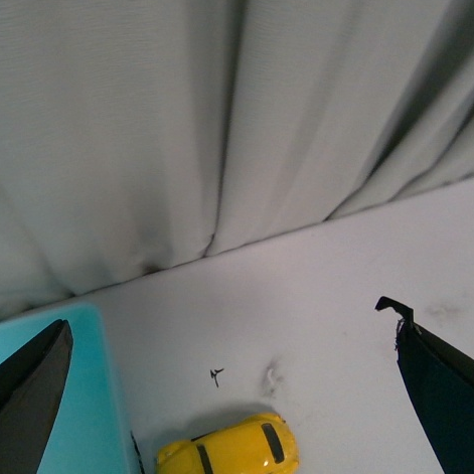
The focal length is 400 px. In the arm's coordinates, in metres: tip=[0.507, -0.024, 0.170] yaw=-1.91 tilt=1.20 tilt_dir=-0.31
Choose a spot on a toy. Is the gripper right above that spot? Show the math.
Toy: pixel (256, 446)
Spot straight below the gripper: (216, 467)
Gap right in the image: about 0.027 m
Gap up in the image: about 0.013 m
Image right, in the arm's axes = (cos(yaw), sin(yaw)) = (cos(-1.91), sin(-1.91)) = (-0.333, -0.943)
Image up, in the arm's axes = (-sin(yaw), cos(yaw)) = (0.943, -0.333)
Move = gap right * image right + gap up * image up = 0.027 * (-0.333, -0.943) + 0.013 * (0.943, -0.333) = (0.003, -0.030) m
New position = tip + move = (0.507, -0.024) + (0.003, -0.030) = (0.510, -0.054) m
Length of the move = sqrt(0.003^2 + (-0.030)^2) = 0.030 m
Lined up (within 0.02 m)? 0.030 >= 0.02, so no
